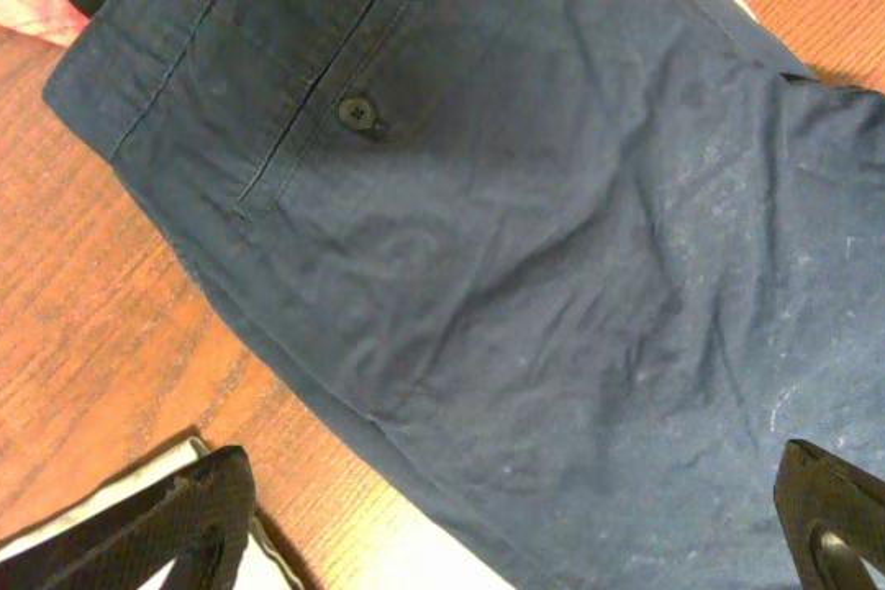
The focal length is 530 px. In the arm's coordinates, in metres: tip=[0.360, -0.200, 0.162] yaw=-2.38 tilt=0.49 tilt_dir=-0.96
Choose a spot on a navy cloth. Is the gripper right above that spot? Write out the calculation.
Navy cloth: at (613, 246)
Where the gripper would land: (484, 386)
Offset right in the image: about 0.060 m
Offset up in the image: about 0.066 m
Image right, in the arm's axes = (cos(yaw), sin(yaw)) = (cos(-2.38), sin(-2.38)) = (-0.724, -0.690)
Image up, in the arm's axes = (-sin(yaw), cos(yaw)) = (0.690, -0.724)
Move = offset right * image right + offset up * image up = 0.060 * (-0.724, -0.690) + 0.066 * (0.690, -0.724) = (0.002, -0.089) m
New position = tip + move = (0.360, -0.200) + (0.002, -0.089) = (0.362, -0.289) m
Distance to move = sqrt(0.002^2 + (-0.089)^2) = 0.089 m
Lined up (within 0.02 m)? 0.089 >= 0.02, so no
